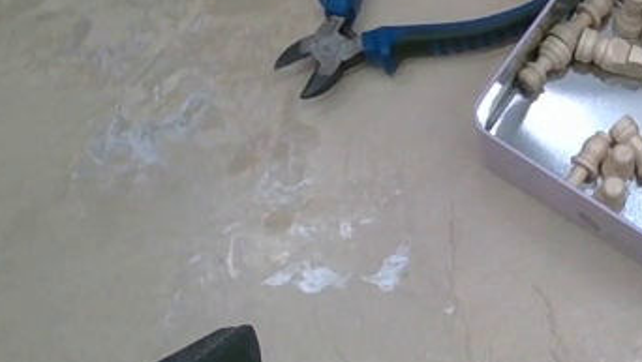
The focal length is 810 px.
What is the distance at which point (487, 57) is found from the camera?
1.366 feet

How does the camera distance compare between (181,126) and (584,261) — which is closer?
(584,261)

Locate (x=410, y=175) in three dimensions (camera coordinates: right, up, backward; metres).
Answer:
(0.045, 0.003, -0.407)

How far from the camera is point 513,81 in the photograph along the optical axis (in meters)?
0.401

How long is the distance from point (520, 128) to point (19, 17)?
0.919 ft

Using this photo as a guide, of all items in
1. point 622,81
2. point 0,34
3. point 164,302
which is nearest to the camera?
point 622,81

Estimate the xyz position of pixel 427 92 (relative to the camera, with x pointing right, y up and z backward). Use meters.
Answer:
(0.055, 0.045, -0.419)

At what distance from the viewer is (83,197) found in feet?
1.464

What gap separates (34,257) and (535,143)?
0.838 feet

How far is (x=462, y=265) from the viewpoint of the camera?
0.387m

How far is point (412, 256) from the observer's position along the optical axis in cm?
39.4

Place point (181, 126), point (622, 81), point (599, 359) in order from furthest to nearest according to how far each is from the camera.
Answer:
point (181, 126), point (622, 81), point (599, 359)

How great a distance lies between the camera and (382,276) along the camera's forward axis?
0.395 metres

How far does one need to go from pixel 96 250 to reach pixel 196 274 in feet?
0.174

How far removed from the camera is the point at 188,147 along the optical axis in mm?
441

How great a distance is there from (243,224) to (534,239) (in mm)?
144

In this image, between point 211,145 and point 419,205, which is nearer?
point 419,205

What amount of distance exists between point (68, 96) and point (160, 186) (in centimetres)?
7.4

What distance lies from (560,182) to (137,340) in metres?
0.216

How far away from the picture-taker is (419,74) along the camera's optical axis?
42.3cm

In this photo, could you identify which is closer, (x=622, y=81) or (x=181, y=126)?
(x=622, y=81)

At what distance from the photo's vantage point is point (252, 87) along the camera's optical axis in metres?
0.443

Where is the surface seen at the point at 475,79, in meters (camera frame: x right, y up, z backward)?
(0.080, 0.053, -0.415)
